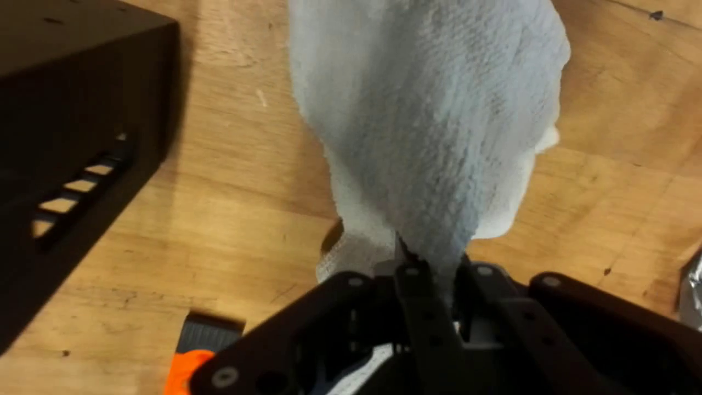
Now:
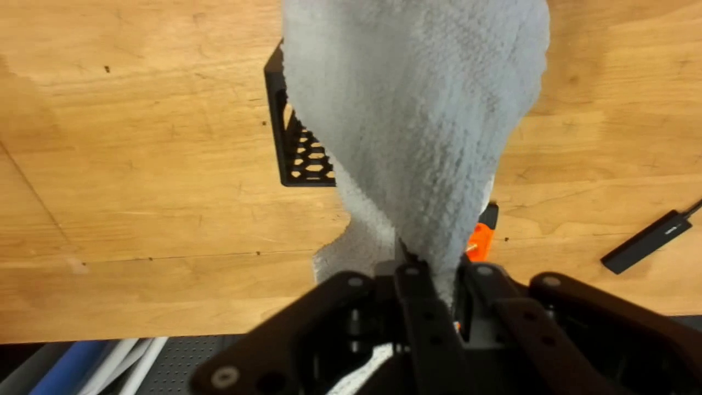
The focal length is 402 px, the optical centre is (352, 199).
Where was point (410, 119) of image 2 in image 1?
moved
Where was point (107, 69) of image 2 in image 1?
out of view
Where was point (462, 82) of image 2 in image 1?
moved
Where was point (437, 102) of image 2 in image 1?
moved
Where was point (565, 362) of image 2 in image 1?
on the gripper
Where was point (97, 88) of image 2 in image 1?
out of view
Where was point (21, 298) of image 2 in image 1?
out of view
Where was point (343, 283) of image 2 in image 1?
on the gripper
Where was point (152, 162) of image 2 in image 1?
out of view
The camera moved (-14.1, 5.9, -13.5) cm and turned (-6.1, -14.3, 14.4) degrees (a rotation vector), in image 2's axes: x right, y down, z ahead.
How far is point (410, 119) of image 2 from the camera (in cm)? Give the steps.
In image 1: it moved, so can't triangulate
Depth by eye ≈ 14.0 cm
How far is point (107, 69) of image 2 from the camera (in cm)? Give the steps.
In image 1: out of view, so can't triangulate
Depth by eye ≈ 36.2 cm
